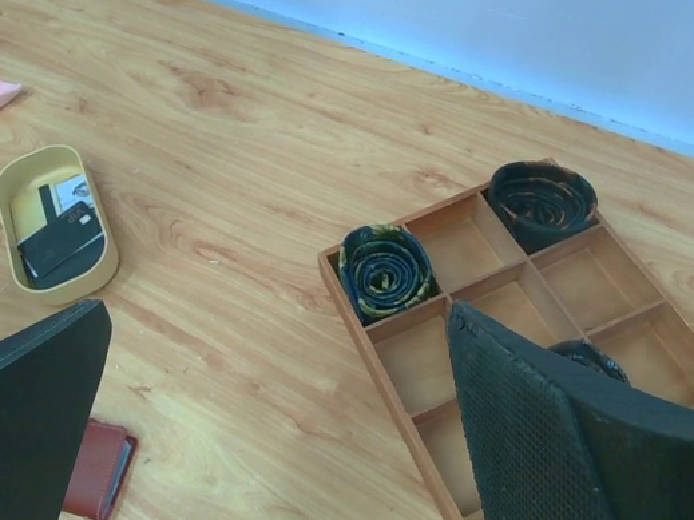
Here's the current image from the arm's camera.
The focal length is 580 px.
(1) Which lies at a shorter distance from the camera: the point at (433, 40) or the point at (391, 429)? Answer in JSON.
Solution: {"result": "point at (391, 429)"}
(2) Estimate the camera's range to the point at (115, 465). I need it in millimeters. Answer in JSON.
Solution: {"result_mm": 487}
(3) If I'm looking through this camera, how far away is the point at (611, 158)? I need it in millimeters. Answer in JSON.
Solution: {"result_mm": 658}
